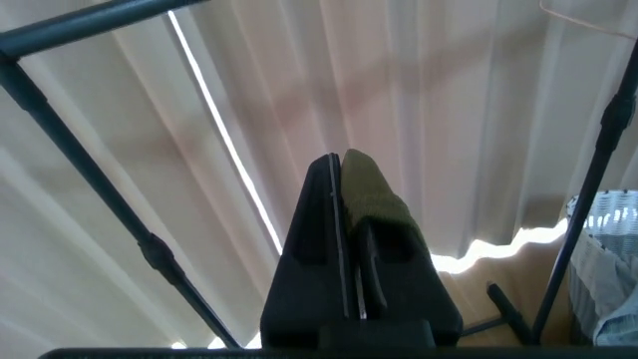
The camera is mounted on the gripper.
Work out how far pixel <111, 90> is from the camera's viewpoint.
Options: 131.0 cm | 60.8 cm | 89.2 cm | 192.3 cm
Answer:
60.8 cm
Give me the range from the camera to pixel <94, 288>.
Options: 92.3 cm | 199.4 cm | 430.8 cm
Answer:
92.3 cm
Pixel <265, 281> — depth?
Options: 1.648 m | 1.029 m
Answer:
1.029 m
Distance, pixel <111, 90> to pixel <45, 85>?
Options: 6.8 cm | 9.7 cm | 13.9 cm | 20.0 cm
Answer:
9.7 cm
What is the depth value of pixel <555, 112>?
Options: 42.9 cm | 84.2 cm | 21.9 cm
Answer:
84.2 cm
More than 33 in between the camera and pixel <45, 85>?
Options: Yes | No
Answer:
No
